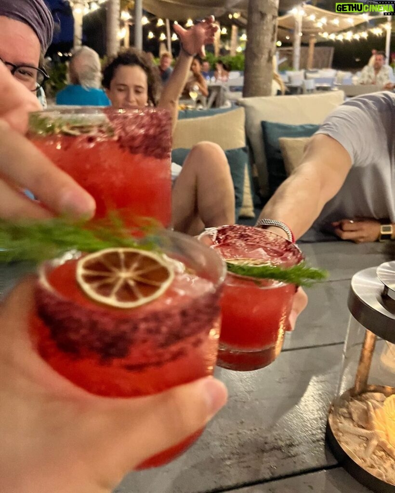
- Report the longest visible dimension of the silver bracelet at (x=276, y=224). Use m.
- 0.069 m.
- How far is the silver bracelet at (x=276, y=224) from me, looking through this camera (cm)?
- 119.4 cm.
